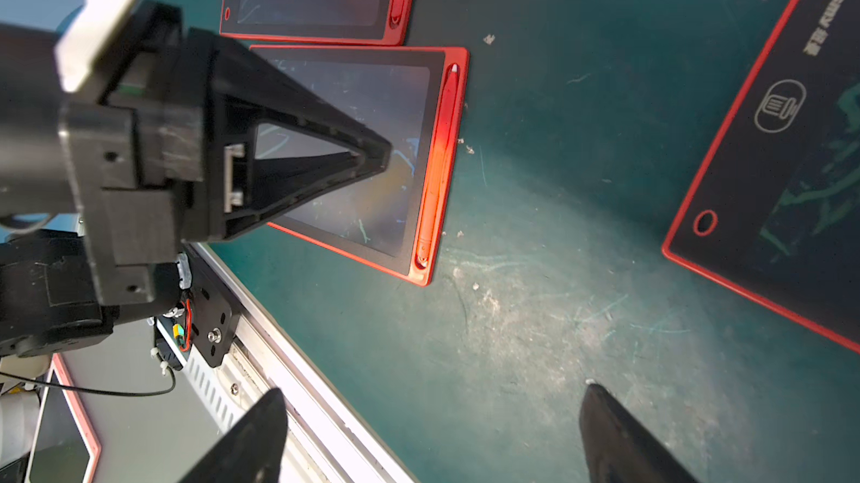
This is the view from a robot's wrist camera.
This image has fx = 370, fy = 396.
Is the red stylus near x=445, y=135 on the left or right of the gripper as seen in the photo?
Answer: Right.
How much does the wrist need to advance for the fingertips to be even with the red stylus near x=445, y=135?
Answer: 6.5 in.
